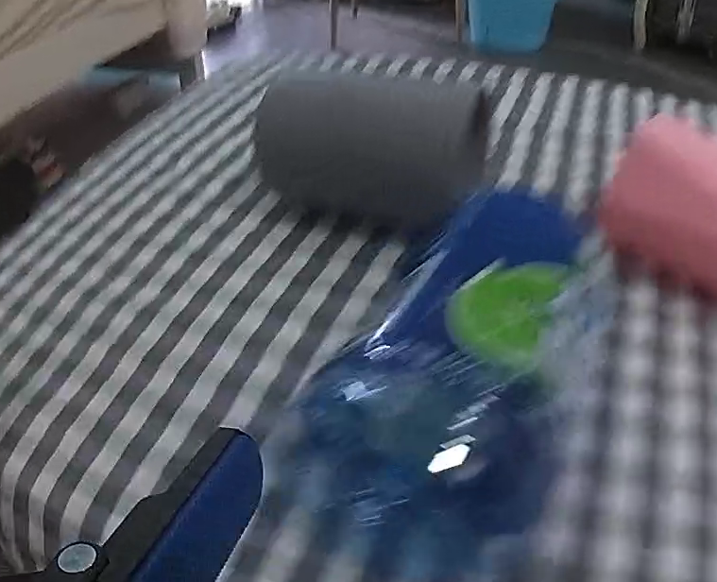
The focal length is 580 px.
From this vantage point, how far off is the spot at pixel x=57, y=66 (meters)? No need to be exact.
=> Around 1.23 m.
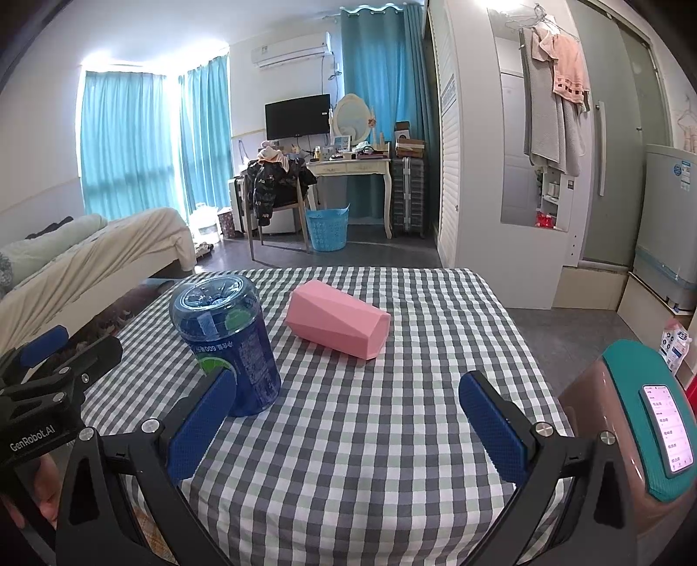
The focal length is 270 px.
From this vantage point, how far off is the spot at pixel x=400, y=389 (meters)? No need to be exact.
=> Around 0.23 m.
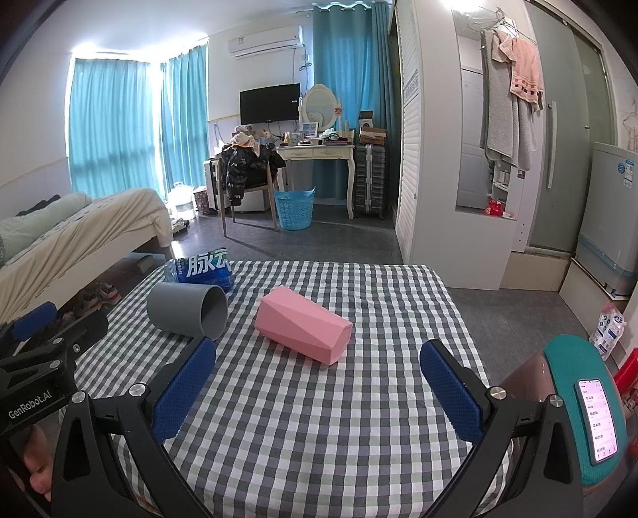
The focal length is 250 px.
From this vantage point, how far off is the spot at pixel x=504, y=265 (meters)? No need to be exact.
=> Around 1.10 m.
